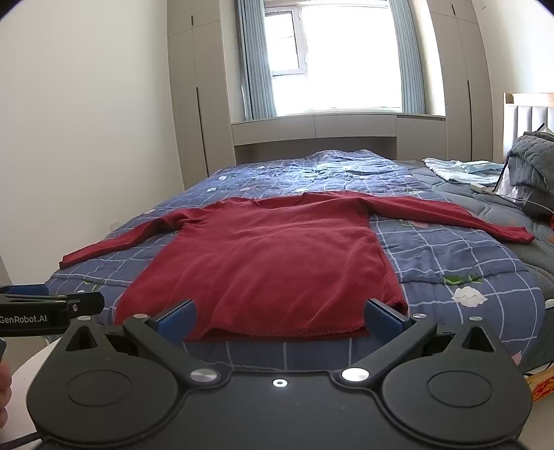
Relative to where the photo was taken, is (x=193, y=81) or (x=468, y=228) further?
(x=193, y=81)

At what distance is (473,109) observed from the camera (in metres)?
1.590

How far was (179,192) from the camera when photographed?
7.255 feet

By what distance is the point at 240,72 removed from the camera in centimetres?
218.3

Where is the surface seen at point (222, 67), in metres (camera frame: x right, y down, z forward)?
(-0.495, -1.445, 1.822)

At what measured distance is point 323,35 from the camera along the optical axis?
2088mm

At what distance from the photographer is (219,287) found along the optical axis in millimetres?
326

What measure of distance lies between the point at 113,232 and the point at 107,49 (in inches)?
59.97

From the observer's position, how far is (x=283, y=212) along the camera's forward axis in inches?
23.35

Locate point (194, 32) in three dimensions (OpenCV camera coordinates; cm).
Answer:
(-77.7, -184.6, 169.2)

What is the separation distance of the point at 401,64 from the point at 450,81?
583mm

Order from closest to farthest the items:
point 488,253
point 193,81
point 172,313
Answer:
point 172,313 → point 488,253 → point 193,81

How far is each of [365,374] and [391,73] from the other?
2.875 metres

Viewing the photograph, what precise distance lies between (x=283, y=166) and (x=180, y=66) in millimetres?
1529

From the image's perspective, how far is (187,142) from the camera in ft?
6.994

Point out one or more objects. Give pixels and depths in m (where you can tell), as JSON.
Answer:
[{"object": "bed", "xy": [450, 260], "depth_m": 0.316}, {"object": "grey blanket", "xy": [533, 162]}, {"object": "shirt", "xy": [270, 256], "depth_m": 0.379}]

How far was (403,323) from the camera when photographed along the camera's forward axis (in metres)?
0.088

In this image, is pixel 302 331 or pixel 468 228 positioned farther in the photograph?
pixel 468 228
